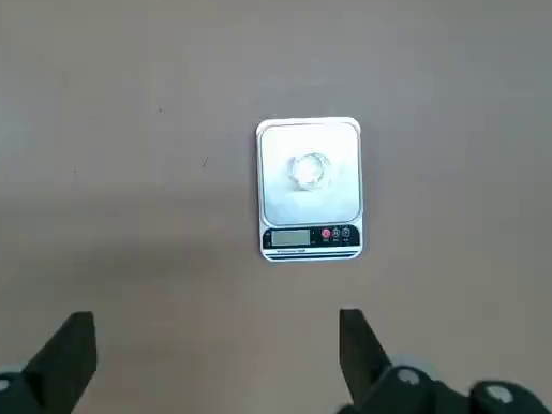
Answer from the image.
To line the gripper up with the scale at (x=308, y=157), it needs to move 9.6 cm to the right.
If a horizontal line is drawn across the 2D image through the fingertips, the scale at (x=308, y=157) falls above it.
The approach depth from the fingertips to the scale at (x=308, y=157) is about 42.1 cm.
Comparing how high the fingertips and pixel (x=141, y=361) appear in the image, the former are higher.
